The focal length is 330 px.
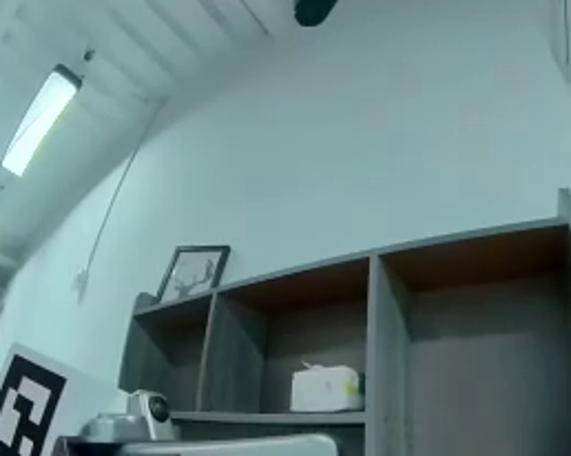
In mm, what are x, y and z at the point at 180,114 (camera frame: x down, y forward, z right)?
(-621, 1984, -583)

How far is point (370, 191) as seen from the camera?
2.319ft

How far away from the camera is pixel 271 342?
25.37 inches

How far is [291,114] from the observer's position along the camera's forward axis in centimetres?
113.6

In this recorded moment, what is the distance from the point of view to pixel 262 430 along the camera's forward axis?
20.70 inches

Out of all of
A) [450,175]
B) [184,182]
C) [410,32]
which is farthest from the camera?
[184,182]

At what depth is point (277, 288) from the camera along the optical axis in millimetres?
568

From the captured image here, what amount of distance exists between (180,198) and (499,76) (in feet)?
3.53

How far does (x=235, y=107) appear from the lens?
148.2 cm

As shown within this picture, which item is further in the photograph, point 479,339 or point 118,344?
point 118,344

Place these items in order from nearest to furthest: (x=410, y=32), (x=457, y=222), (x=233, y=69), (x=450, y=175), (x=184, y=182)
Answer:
(x=457, y=222), (x=450, y=175), (x=410, y=32), (x=184, y=182), (x=233, y=69)

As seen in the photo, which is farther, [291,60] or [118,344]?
[291,60]

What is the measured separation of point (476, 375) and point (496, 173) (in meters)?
0.38

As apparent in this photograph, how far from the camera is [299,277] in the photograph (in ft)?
1.72

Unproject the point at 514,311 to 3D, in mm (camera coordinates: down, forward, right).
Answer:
(103, 384, 316)

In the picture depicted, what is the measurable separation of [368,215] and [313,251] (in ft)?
0.45

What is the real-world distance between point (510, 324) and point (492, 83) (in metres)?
0.60

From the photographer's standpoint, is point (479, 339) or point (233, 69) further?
point (233, 69)

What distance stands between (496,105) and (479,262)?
17.49 inches

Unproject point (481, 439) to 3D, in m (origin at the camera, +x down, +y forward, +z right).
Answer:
(0.268, 0.316, 0.238)

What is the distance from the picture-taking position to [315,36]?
148.0cm

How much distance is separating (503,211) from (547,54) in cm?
51.2

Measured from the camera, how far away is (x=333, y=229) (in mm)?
712
